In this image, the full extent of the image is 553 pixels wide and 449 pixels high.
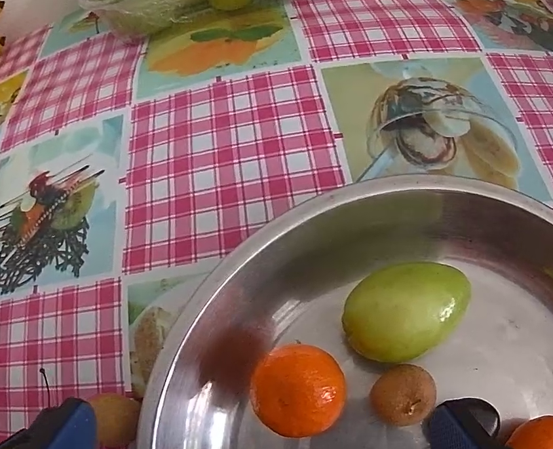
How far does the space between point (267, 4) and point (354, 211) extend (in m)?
0.23

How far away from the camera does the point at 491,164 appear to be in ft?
0.67

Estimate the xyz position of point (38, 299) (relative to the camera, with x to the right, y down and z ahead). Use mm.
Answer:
(-140, 40, 204)

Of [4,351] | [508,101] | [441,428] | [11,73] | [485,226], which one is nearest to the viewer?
[441,428]

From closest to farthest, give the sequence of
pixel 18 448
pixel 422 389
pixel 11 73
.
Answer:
pixel 18 448 < pixel 422 389 < pixel 11 73

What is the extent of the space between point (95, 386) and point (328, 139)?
0.18 metres

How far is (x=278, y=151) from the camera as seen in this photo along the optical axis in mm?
224

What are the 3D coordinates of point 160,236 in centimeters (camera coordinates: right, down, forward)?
(-6.2, 0.6, 21.1)

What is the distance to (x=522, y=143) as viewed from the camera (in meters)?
0.21

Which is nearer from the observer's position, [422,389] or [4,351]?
[422,389]

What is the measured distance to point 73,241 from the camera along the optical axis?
0.718ft

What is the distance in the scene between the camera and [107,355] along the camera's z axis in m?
0.18

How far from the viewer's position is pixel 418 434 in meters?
0.15

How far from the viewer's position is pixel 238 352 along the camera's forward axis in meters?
0.17

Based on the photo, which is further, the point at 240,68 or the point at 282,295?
the point at 240,68

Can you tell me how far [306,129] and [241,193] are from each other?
0.06m

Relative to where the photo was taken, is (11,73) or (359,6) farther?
(11,73)

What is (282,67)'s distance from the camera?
0.834 ft

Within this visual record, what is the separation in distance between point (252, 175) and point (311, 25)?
138mm

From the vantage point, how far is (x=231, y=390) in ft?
0.53

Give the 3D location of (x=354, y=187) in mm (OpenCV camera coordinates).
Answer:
(33, -16, 169)

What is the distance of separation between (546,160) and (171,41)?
279 mm

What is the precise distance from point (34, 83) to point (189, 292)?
0.27 metres
